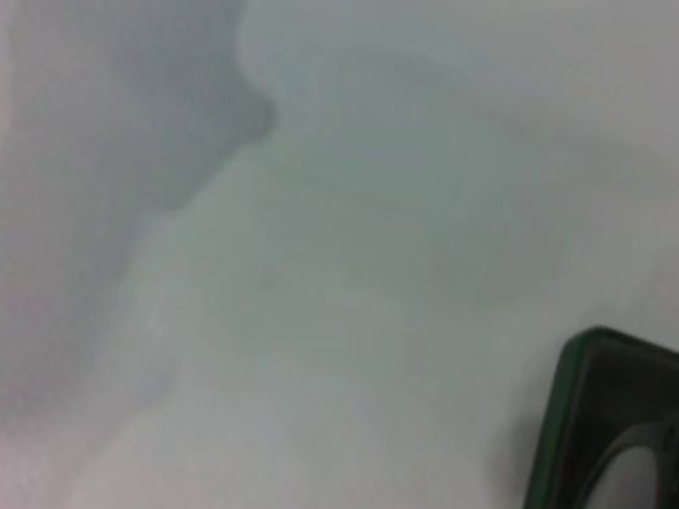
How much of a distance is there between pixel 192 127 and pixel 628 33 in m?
0.17

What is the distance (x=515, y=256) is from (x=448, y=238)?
0.93 inches

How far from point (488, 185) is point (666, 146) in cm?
7.1

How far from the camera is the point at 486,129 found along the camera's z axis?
280mm

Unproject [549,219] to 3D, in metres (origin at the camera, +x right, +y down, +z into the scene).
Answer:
(0.073, -0.012, 0.274)

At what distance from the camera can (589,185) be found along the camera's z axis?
28.0 centimetres

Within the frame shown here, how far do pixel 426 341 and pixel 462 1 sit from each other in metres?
0.13

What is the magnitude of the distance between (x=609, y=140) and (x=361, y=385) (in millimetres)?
128

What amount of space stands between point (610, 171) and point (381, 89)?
0.09m

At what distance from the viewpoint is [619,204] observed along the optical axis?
0.28m

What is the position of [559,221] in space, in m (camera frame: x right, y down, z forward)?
(0.077, -0.012, 0.275)

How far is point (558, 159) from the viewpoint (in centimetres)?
28.1

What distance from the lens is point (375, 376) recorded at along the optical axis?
0.25 meters

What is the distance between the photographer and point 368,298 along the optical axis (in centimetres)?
25.7

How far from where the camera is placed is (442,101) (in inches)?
11.05

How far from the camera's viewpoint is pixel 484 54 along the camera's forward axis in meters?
0.29

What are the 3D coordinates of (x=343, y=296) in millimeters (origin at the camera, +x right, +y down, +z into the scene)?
(1, 14, 256)

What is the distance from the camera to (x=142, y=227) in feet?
0.82
